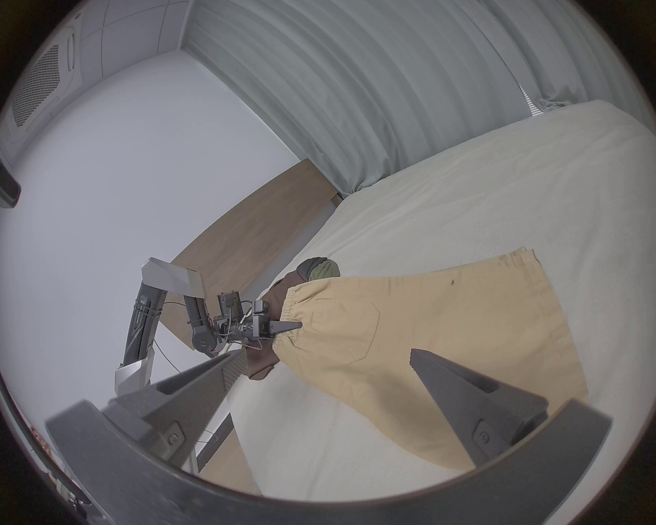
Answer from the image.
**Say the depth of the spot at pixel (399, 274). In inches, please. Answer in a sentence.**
I'd say 14.6 in.

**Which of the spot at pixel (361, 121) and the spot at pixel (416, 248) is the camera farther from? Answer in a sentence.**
That's the spot at pixel (361, 121).

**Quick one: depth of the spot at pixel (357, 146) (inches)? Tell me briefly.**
About 43.0 in from the camera.

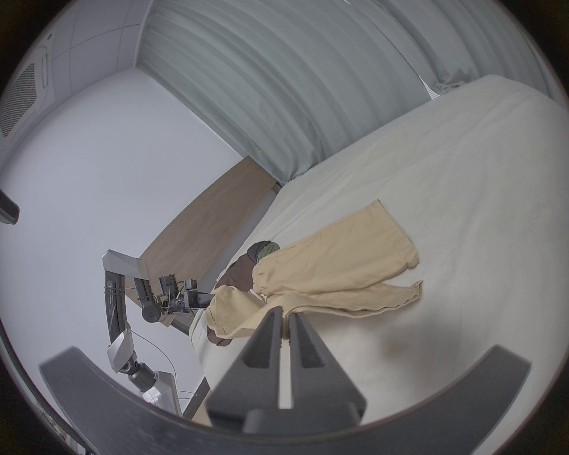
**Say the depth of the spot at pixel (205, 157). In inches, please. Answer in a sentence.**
I'd say 47.7 in.

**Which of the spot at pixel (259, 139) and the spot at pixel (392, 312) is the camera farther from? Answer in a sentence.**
That's the spot at pixel (259, 139).

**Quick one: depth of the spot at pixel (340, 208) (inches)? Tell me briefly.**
About 19.9 in from the camera.

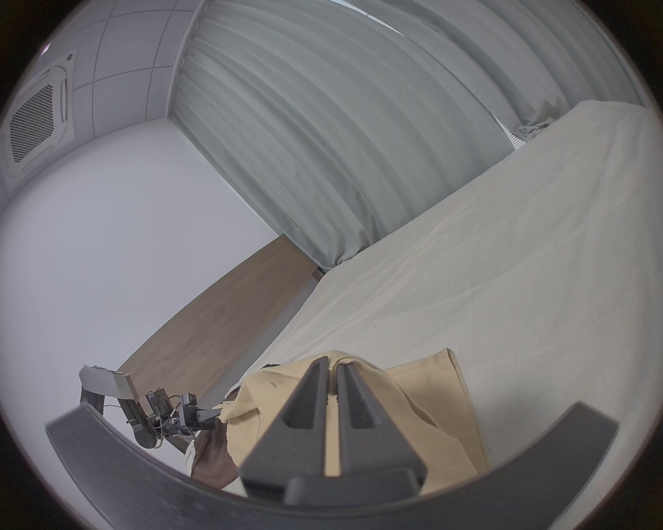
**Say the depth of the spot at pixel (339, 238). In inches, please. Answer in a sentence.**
I'd say 48.3 in.

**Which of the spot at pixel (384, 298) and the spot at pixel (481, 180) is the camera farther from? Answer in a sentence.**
That's the spot at pixel (481, 180).

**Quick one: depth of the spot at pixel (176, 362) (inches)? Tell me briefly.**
About 25.5 in from the camera.

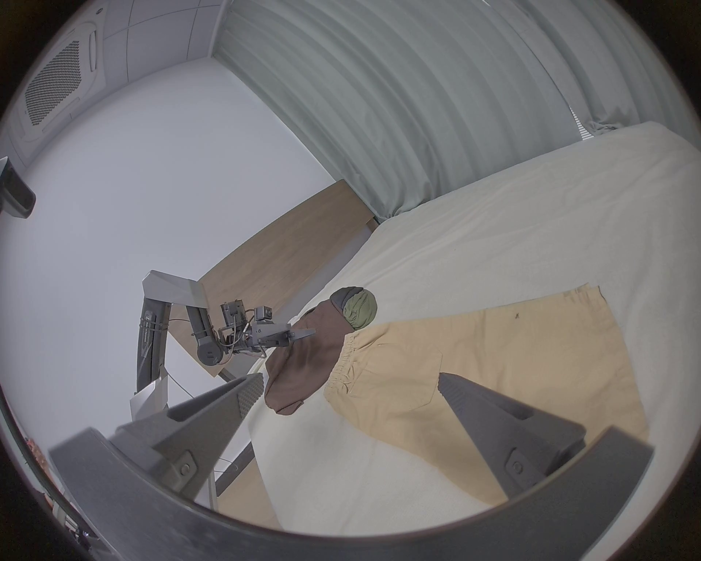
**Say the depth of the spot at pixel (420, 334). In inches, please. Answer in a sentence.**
I'd say 13.2 in.

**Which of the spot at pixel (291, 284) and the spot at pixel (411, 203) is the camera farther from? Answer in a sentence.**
That's the spot at pixel (411, 203).

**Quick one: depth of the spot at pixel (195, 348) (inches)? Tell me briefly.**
About 28.5 in from the camera.

